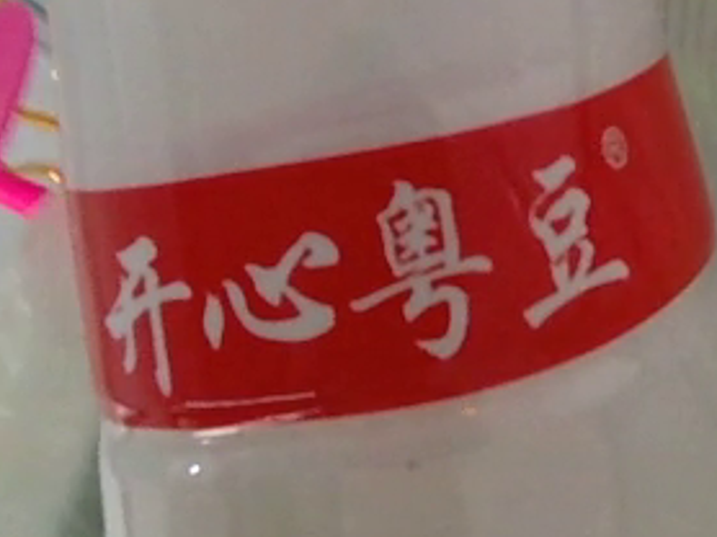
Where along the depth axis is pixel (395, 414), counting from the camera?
About 0.058 m

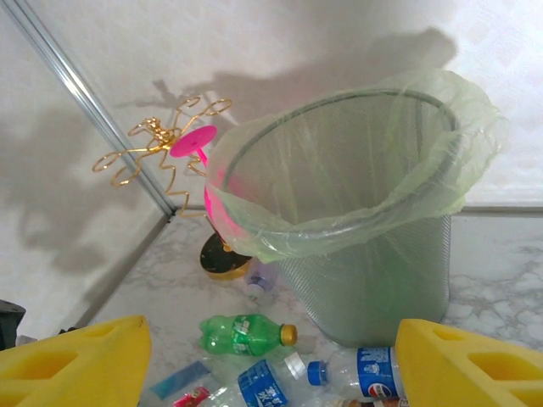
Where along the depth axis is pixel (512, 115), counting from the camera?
About 0.461 m

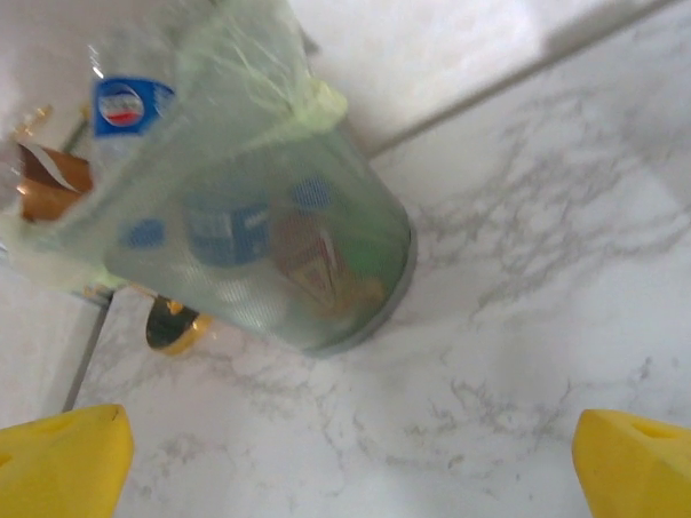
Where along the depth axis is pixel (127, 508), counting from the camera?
About 0.555 m

